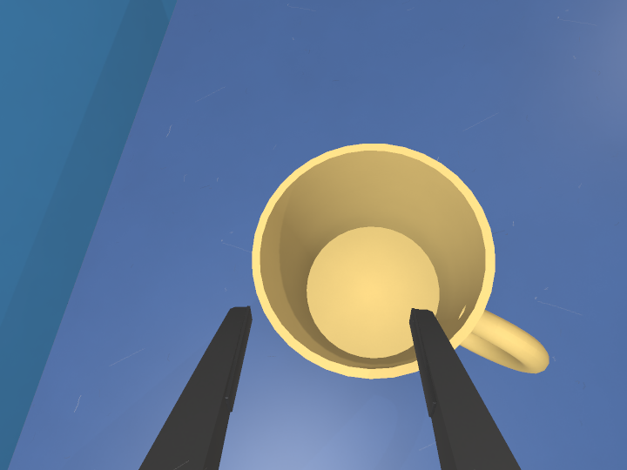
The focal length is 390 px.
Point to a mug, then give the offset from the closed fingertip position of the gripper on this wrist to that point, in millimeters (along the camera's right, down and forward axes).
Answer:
[380,264], offset (35, -8, 108)

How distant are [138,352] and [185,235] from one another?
81 millimetres

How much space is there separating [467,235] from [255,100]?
197 mm

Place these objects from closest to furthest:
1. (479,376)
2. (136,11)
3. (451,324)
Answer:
(451,324)
(479,376)
(136,11)

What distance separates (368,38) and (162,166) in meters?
0.178

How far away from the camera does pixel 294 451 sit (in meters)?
0.219

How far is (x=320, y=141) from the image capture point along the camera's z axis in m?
0.269

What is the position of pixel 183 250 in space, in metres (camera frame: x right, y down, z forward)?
(-0.088, 0.010, 0.263)

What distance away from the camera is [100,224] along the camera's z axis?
278 mm

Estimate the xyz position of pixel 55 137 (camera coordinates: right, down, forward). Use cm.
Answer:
(-37.6, -14.3, 56.6)

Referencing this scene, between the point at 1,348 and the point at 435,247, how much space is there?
0.618m

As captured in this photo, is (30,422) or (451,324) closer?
(451,324)

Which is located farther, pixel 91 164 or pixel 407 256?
pixel 91 164

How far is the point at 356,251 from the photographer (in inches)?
9.45

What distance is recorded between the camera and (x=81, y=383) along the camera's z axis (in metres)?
0.249

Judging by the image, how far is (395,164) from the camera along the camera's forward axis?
154 millimetres

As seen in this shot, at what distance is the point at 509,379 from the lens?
0.212m

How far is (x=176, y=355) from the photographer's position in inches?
9.62
